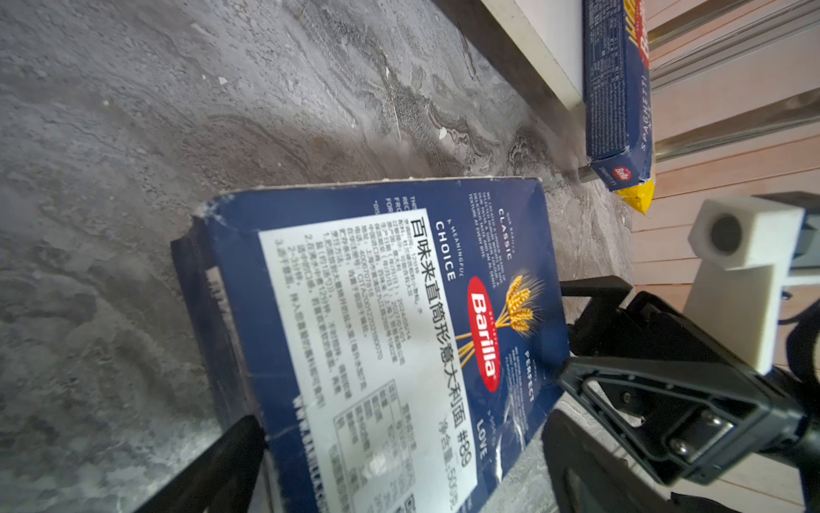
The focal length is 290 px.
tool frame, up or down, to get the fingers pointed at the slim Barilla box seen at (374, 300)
up
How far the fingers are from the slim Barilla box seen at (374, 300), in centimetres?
4.0
